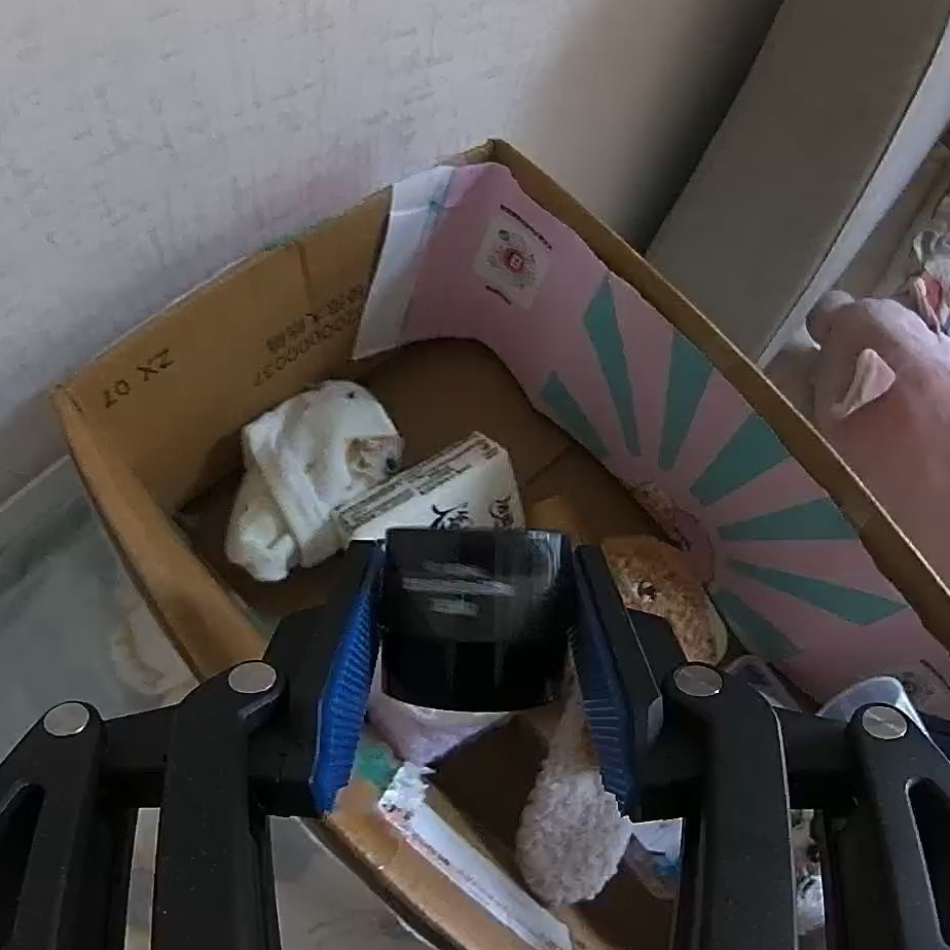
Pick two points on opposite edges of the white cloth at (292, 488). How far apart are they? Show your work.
Actual size ≈ 8.0 cm
Endpoints: (244, 570), (356, 384)
Size in pixels = √((356 - 244)² + (570 - 384)²) = 217 px
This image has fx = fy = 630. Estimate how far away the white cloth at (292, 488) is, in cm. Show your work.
Distance = focal length × actual size / size in pixels = 630 × 8.0 / 217 = 23.2 cm
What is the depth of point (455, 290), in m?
0.258
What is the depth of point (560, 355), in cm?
24.1
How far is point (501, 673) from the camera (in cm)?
10.2
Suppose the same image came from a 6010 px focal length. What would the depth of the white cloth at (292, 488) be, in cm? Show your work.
Distance = focal length × actual size / size in pixels = 6010 × 8.0 / 217 = 221.6 cm
